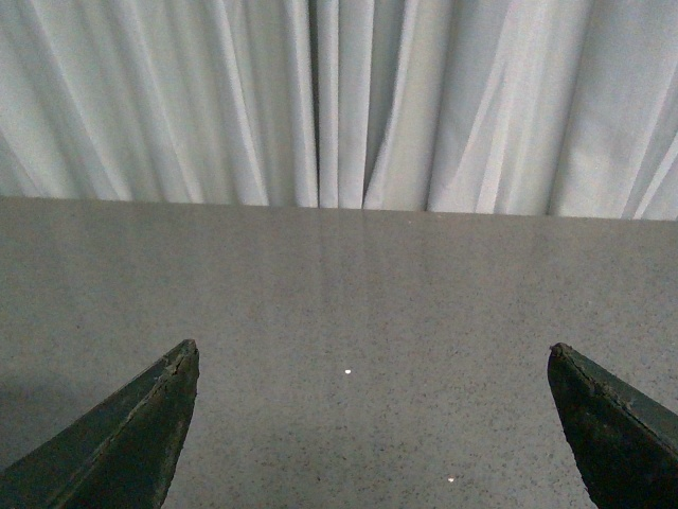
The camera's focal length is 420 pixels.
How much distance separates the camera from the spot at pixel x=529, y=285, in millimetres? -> 501
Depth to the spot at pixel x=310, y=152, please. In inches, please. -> 25.6
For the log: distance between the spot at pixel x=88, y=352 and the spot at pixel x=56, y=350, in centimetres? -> 3.5
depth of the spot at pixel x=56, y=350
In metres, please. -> 0.429
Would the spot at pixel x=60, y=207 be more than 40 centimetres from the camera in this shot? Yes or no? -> Yes.
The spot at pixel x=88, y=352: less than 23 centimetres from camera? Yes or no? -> No.
